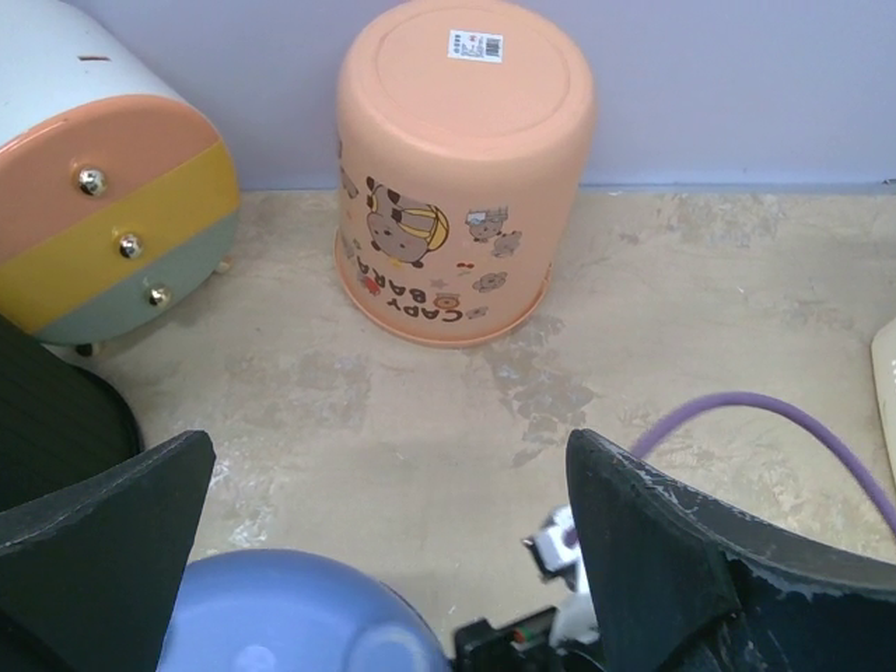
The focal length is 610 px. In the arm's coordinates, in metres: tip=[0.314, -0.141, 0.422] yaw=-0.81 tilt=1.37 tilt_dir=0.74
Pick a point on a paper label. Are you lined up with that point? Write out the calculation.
Paper label: at (472, 45)
Going straight down, the gripper lands at: (378, 618)
Offset right in the picture ~ 0.059 m
Offset up in the picture ~ 0.387 m
Picture right, in the arm's axes = (cos(yaw), sin(yaw)) = (cos(-0.81), sin(-0.81)) = (0.689, -0.724)
Picture up, in the arm's axes = (-sin(yaw), cos(yaw)) = (0.724, 0.689)
Move = offset right * picture right + offset up * picture up = 0.059 * (0.689, -0.724) + 0.387 * (0.724, 0.689) = (0.321, 0.224) m
Goal = tip + move = (0.314, -0.141) + (0.321, 0.224) = (0.635, 0.083) m
Distance to move = sqrt(0.321**2 + 0.224**2) = 0.391 m
Lined up (within 0.02 m)? 0.391 >= 0.02, so no
